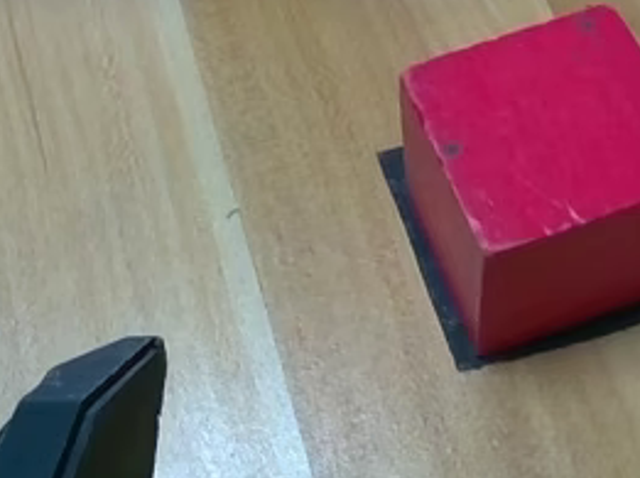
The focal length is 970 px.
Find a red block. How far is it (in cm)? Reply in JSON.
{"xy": [560, 165], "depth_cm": 15.9}
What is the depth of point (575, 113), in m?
0.163
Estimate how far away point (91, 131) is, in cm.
21.6
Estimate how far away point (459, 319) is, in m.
0.188
